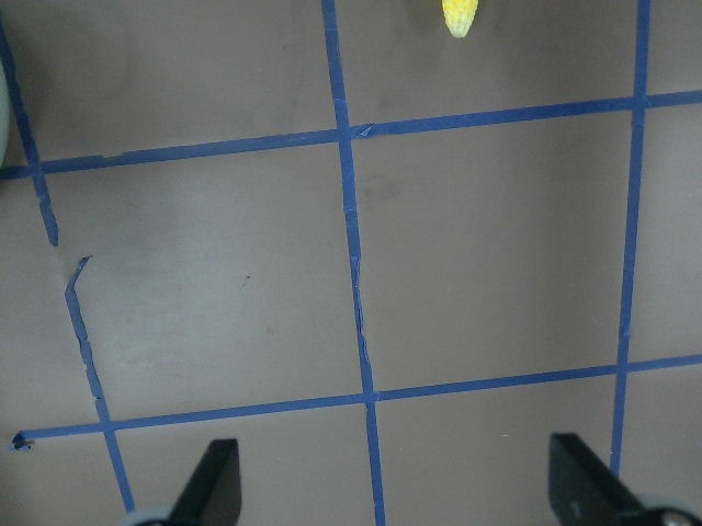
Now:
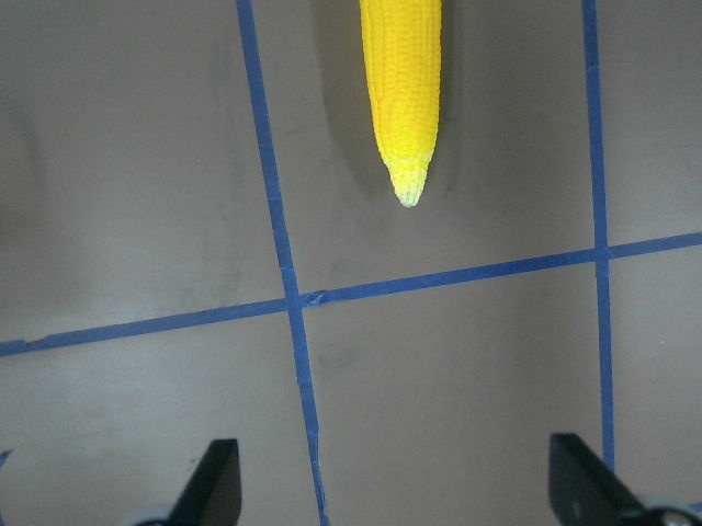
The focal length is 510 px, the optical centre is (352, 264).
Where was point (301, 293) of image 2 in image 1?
[351, 125]
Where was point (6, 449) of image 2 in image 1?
[86, 255]
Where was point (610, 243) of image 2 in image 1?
[648, 92]
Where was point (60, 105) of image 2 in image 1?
out of view
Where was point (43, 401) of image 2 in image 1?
[118, 214]
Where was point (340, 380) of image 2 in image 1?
[383, 212]
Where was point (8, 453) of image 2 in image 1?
[87, 258]
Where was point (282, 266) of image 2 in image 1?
[335, 98]
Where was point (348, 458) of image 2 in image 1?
[385, 286]
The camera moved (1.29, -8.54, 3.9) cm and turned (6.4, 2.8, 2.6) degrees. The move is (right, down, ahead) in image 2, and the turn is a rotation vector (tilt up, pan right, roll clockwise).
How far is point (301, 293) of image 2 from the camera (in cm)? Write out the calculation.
In image 1: (351, 125)
Lens distortion: small
Without the rotation = (351, 125) rotated by (-6.4, -2.8, -2.6) degrees = (321, 185)
Disparity in y = 185 - 293 = -108 px
Pixels from centre = 185 - 264 = -79 px
Depth = (focal length · move down - pixels from centre · move ahead) / disparity = (510 · (-8.54) - (-79) · 3.9) / (-108) = (-4355.4 - (-308.1)) / (-108) = -4047.3 / (-108) = 37.5 cm
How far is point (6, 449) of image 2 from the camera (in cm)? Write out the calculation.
In image 1: (86, 255)
Lens distortion: small
Without the rotation = (86, 255) rotated by (-6.4, -2.8, -2.6) degrees = (53, 326)
Disparity in y = 326 - 449 = -123 px
Pixels from centre = 326 - 264 = 62 px
Depth = (focal length · move down - pixels from centre · move ahead) / disparity = (510 · (-8.54) - 62 · 3.9) / (-123) = (-4355.4 - 241.8) / (-123) = -4597.2 / (-123) = 37.4 cm
